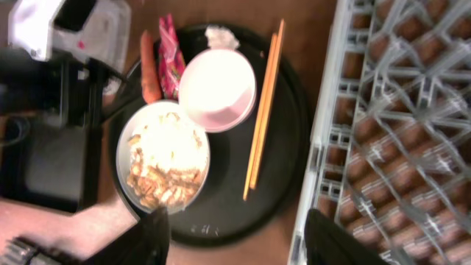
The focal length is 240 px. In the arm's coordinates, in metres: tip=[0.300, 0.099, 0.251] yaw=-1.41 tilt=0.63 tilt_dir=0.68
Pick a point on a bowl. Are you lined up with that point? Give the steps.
Bowl: at (218, 85)
Where the gripper would land if lowered vertically: (297, 175)
Gap right in the image ≈ -0.124 m
Gap up in the image ≈ 0.142 m
Image right, in the arm's axes = (cos(yaw), sin(yaw)) = (cos(-1.41), sin(-1.41)) = (0.160, -0.987)
Image up, in the arm's axes = (-sin(yaw), cos(yaw)) = (0.987, 0.160)
Move = gap right × image right + gap up × image up = -0.124 × (0.160, -0.987) + 0.142 × (0.987, 0.160) = (0.120, 0.145) m
Target = tip + move = (0.300, 0.099) + (0.120, 0.145) = (0.420, 0.244) m
Length of the move = √(0.120² + 0.145²) = 0.188 m
Lined up (within 0.02 m)? 0.188 ≥ 0.02, so no
